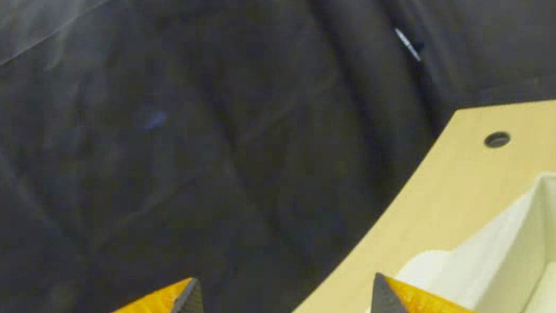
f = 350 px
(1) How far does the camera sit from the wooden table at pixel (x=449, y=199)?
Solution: 21.3 in
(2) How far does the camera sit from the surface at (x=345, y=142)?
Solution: 31.4 in
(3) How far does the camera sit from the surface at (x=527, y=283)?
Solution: 10.1 in
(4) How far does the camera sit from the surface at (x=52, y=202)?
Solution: 19.7 in
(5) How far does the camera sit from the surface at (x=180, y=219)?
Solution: 24.0 in
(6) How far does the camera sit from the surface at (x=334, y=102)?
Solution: 30.6 in
